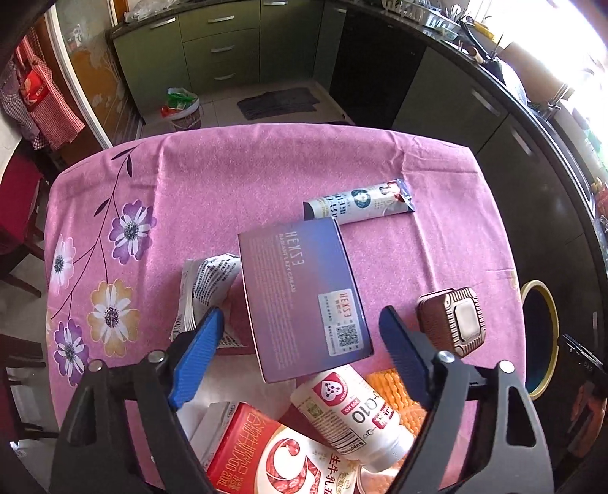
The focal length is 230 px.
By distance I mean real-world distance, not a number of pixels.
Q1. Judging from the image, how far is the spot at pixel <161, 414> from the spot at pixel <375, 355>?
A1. 17.1 centimeters.

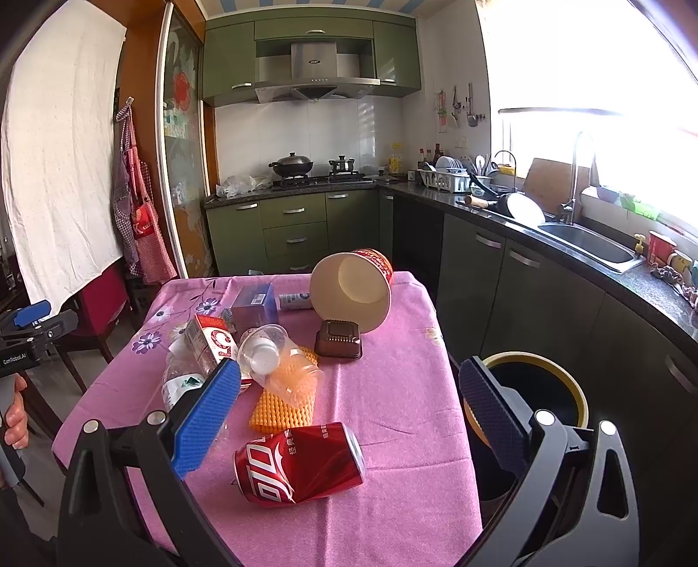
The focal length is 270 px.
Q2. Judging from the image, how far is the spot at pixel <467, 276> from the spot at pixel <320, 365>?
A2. 87.2 centimeters.

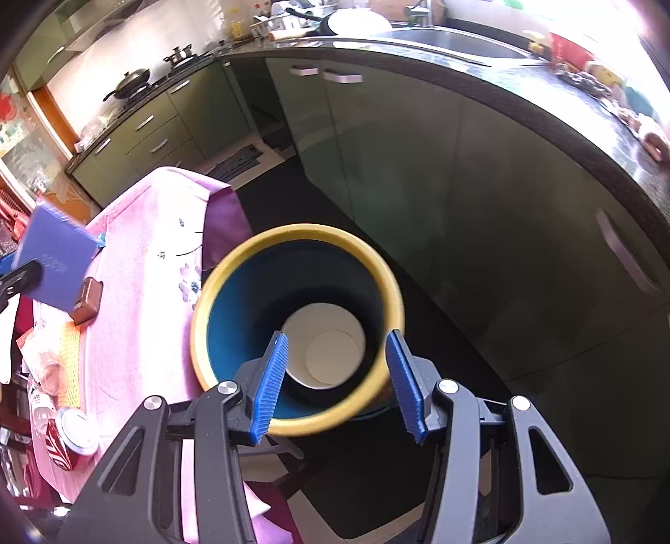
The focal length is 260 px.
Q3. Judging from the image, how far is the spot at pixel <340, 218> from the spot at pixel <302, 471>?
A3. 99.9 centimeters.

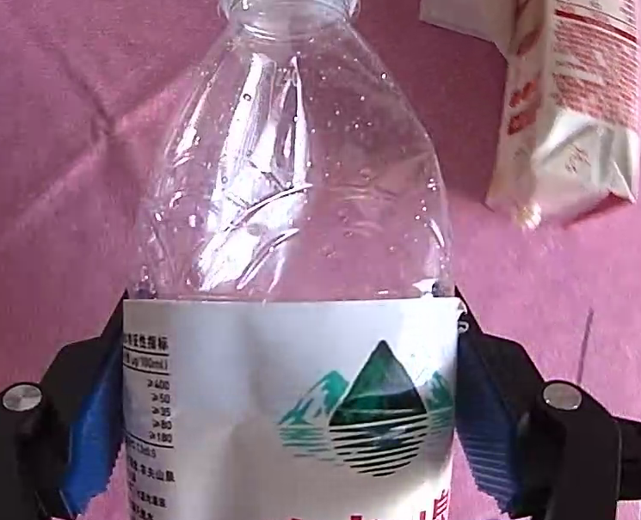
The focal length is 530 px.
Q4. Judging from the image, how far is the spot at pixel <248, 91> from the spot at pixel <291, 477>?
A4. 7.5 centimeters.

